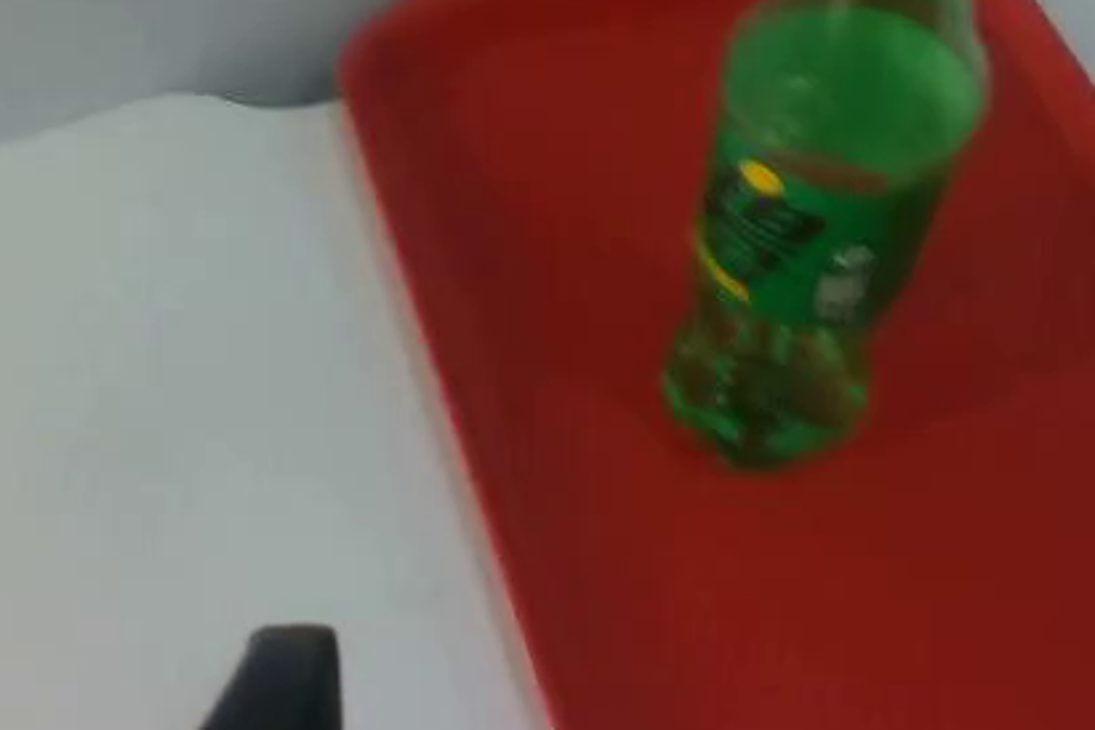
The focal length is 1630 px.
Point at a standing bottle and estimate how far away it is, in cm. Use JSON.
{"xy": [816, 233], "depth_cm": 40.1}
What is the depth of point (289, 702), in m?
0.10
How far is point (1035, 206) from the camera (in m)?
0.57
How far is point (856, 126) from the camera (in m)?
0.38
